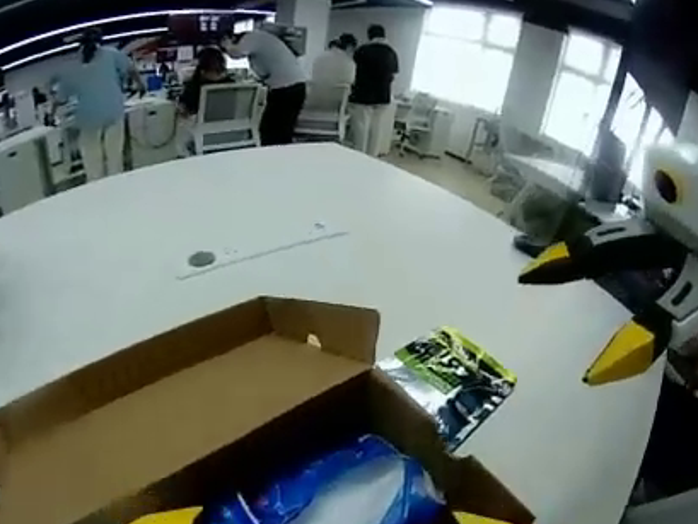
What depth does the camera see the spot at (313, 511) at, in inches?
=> 7.1 inches
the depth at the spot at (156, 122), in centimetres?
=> 239.1 centimetres
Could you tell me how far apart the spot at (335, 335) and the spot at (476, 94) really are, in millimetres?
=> 4738 millimetres
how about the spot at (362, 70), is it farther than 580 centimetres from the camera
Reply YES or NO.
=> NO
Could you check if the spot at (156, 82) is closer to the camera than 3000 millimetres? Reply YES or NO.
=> NO
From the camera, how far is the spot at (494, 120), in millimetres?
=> 4018 millimetres
